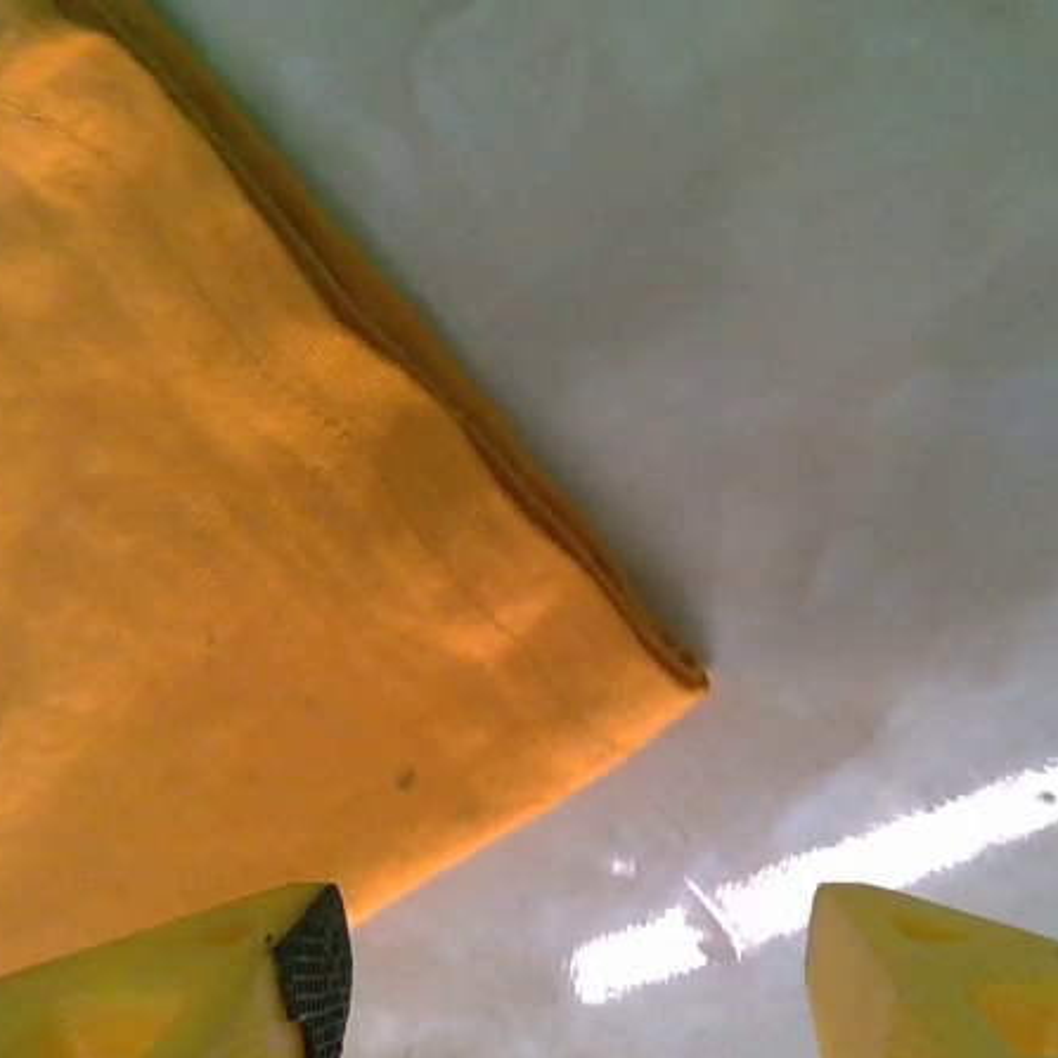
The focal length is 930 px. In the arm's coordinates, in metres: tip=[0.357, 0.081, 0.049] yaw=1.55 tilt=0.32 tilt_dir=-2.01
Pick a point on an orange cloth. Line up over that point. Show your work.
Orange cloth: at (204, 602)
Spot straight below the gripper: (658, 745)
Offset right in the image ≈ -0.070 m
Offset up in the image ≈ 0.015 m
Image right, in the arm's axes = (cos(yaw), sin(yaw)) = (cos(1.55), sin(1.55)) = (0.021, 1.000)
Image up, in the arm's axes = (-sin(yaw), cos(yaw)) = (-1.000, 0.021)
Move = offset right × image right + offset up × image up = -0.070 × (0.021, 1.000) + 0.015 × (-1.000, 0.021) = (-0.016, -0.070) m
Target = tip + move = (0.357, 0.081) + (-0.016, -0.070) = (0.341, 0.011) m
Distance to move = √((-0.016)² + (-0.070)²) = 0.072 m
Already lined up (within 0.02 m)? 0.072 ≥ 0.02, so no
